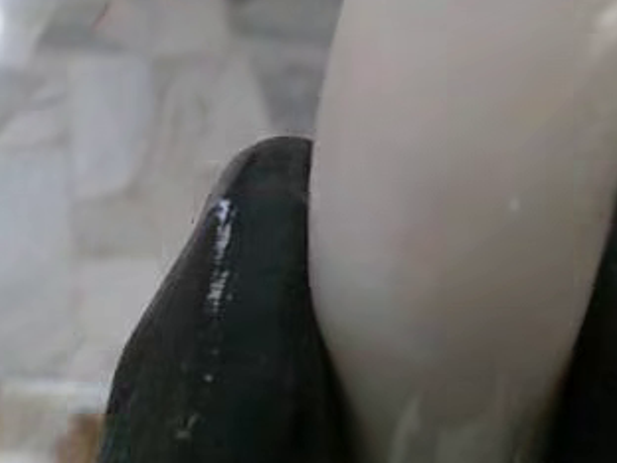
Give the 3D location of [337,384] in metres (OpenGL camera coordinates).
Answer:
(0.002, -0.012, -0.065)

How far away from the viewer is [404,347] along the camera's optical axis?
6.2 centimetres

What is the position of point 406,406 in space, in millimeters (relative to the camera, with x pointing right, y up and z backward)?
(8, -14, -65)

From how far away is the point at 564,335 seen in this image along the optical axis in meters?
0.061

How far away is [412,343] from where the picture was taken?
62mm

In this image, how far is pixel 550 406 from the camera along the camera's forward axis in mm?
64

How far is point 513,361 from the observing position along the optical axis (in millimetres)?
61

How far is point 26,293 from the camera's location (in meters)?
0.950

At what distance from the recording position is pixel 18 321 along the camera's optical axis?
3.030 feet

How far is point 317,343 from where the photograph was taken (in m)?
0.062

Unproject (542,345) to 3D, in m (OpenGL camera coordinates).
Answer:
(0.018, -0.009, -0.061)

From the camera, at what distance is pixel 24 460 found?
2.633ft
